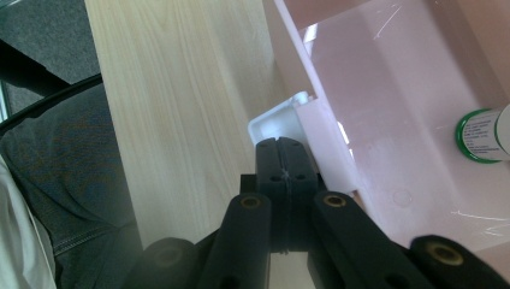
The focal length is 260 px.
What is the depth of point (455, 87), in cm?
19.7
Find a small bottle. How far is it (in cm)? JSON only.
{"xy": [482, 131], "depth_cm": 16.9}
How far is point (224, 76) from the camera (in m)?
0.23
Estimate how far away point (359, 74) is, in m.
0.21
